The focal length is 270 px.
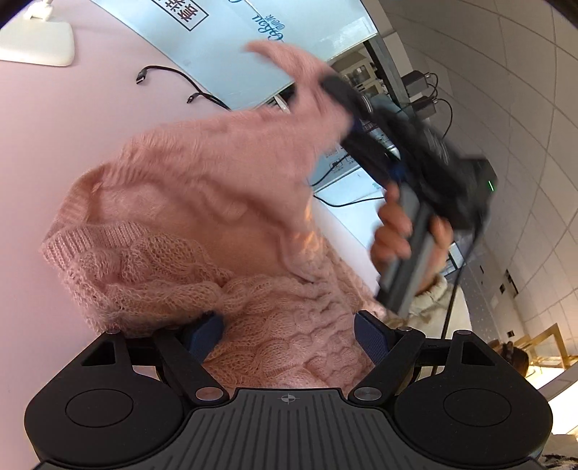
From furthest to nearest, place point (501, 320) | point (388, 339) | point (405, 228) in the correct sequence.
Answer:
point (501, 320) → point (405, 228) → point (388, 339)

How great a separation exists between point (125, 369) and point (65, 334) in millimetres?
47

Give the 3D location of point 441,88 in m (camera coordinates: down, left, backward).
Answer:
(-2.274, -2.141, -2.851)

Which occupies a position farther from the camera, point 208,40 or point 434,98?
point 434,98

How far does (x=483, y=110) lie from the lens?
2250 mm

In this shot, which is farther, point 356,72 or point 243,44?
point 356,72

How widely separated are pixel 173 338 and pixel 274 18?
0.39 m

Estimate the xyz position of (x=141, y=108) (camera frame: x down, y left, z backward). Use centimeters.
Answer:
(-12.5, 13.1, -18.8)

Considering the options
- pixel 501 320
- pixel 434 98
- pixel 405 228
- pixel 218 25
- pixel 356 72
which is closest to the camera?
pixel 405 228

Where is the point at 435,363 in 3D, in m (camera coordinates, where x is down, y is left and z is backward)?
(0.042, -0.054, -0.083)

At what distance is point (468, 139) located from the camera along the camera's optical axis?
302.0cm

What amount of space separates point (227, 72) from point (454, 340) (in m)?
0.41

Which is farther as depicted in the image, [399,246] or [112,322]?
[399,246]

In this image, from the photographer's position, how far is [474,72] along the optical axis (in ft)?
6.36

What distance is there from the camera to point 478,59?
67.72 inches

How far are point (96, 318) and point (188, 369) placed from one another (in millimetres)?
42

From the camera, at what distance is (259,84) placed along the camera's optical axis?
1.144 ft

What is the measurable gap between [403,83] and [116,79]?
541 millimetres

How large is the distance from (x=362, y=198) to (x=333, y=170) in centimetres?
10.5

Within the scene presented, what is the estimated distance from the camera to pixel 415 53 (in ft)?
9.21

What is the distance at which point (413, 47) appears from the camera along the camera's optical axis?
271.7cm

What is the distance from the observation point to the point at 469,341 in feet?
0.25

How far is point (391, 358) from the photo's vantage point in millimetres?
75
